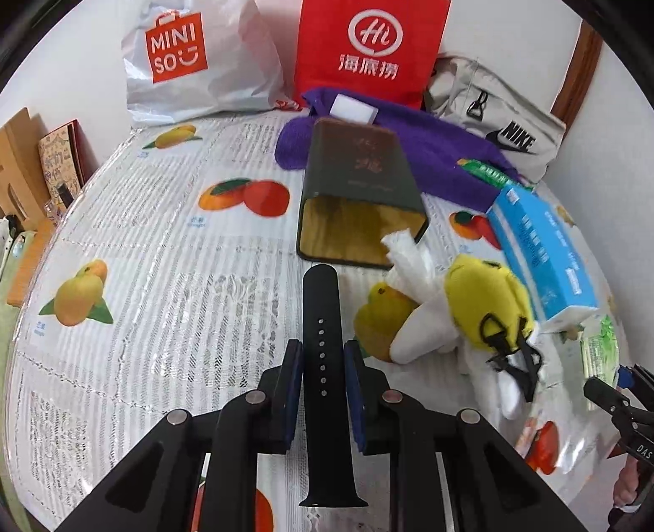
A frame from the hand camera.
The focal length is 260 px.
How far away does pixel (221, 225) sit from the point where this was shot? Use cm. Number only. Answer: 19.5
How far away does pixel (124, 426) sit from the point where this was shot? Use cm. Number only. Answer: 9.4
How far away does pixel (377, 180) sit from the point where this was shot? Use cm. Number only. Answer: 15.4
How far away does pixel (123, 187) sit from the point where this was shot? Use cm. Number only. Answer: 20.8
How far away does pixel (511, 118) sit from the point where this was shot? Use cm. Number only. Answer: 33.0
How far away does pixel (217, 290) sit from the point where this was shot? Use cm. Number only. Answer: 16.1
